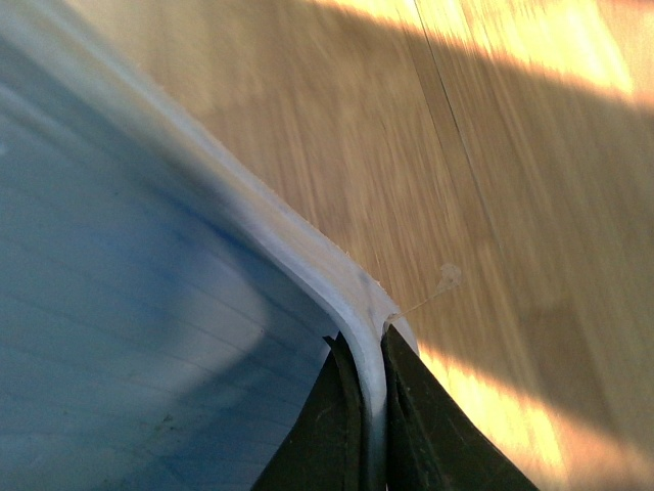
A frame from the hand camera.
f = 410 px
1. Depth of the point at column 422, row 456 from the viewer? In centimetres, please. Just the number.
6.2
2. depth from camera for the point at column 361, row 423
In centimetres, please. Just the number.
6.9
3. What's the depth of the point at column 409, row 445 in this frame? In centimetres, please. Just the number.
6.5
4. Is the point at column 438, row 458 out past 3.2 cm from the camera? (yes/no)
Yes
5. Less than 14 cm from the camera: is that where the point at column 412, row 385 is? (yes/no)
Yes
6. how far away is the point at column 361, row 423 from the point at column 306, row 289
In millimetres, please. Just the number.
27
